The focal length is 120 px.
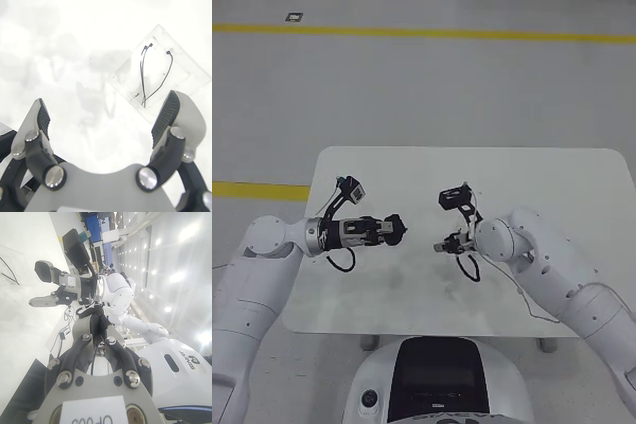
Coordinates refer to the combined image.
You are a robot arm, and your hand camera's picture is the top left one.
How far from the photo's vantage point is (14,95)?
25.1cm

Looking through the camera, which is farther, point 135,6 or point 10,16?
point 10,16

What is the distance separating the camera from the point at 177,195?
0.265 m

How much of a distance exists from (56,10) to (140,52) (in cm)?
15.2

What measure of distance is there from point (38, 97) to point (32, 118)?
0.554 feet

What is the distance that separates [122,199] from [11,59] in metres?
0.285

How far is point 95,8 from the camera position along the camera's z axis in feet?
0.550

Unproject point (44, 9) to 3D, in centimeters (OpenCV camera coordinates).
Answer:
(-10.2, -16.0, 18.0)

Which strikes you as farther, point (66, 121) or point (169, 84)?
point (66, 121)

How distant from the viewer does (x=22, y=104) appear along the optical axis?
256 millimetres

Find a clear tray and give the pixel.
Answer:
(187, 73)

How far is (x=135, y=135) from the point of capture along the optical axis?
0.769 ft

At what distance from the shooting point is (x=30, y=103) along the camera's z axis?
0.252 meters

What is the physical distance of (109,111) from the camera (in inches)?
8.91

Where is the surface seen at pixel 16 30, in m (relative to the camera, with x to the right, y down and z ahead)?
(-0.162, -0.138, 0.201)

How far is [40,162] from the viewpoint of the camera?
72mm

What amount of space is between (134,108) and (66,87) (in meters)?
0.130
